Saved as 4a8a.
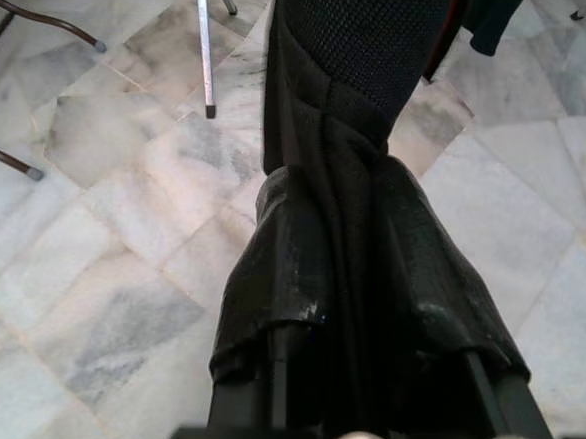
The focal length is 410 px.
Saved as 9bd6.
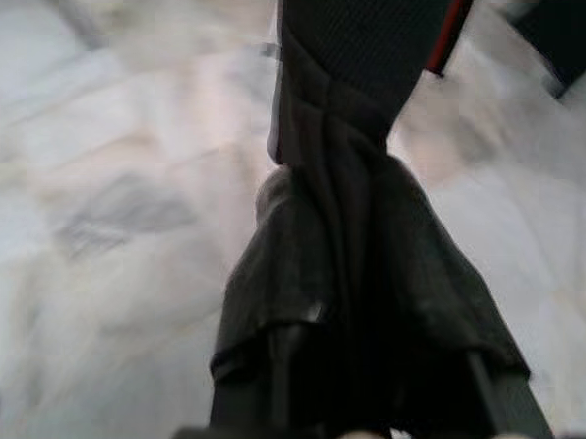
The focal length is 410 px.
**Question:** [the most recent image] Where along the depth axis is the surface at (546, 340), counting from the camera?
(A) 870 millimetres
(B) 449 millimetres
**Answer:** (A) 870 millimetres

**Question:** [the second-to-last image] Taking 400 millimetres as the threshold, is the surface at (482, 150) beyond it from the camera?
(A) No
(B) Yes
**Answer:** (B) Yes

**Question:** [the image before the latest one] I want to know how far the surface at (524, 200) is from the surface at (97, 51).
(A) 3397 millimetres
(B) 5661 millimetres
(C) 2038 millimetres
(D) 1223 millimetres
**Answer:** (D) 1223 millimetres

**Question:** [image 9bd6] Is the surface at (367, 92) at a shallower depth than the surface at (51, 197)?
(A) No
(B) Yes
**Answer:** (B) Yes

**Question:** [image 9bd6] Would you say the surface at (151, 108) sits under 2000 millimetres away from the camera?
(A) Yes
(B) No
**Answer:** (A) Yes

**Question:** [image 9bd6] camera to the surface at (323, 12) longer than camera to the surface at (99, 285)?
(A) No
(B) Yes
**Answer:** (A) No

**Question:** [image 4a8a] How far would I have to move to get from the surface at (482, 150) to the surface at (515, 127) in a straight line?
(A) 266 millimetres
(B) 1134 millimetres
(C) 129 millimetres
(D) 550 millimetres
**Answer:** (C) 129 millimetres

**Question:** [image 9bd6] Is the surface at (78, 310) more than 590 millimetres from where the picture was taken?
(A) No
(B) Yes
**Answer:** (B) Yes

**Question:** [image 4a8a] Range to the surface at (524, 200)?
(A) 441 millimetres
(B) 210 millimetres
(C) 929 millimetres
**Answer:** (C) 929 millimetres

